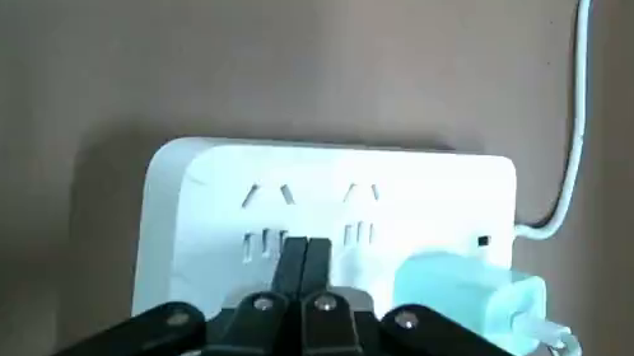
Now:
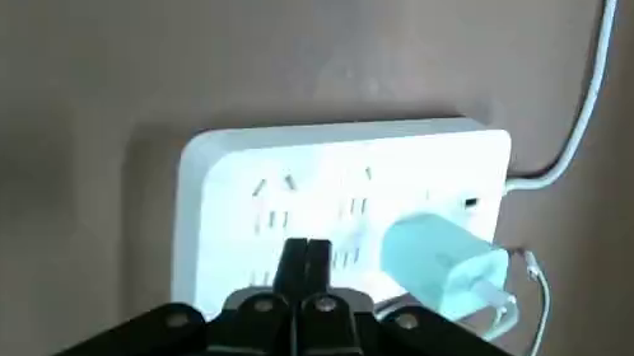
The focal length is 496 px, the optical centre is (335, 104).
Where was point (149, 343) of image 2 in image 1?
on the gripper
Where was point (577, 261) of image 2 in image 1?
[587, 335]
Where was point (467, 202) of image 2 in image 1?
[480, 241]
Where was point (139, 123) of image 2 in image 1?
[100, 120]
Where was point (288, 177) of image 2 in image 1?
[283, 187]
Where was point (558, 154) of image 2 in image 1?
[554, 205]
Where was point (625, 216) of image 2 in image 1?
[625, 283]
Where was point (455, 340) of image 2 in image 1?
on the gripper
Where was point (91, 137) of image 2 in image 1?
[37, 131]
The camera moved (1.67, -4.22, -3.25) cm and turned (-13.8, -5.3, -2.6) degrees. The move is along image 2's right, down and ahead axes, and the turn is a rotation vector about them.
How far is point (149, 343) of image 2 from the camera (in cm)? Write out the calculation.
Match in image 1: it moves with the camera, so can't triangulate
Estimated depth: about 9.5 cm
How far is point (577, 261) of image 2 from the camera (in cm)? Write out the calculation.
Match in image 1: (587, 335)
Lens distortion: small
Without the rotation = (587, 335) rotated by (13.8, 5.3, 2.6) degrees = (616, 221)
Shift in y = 221 - 261 = -40 px
Pixels from centre = 221 - 104 = 117 px
Depth = (focal length * move down - pixels from centre * move ahead) / shift = (496 * (-4.22) - 117 * (-3.25)) / (-40) = (-2093.12 - (-380.25)) / (-40) = -1712.87 / (-40) = 42.8 cm
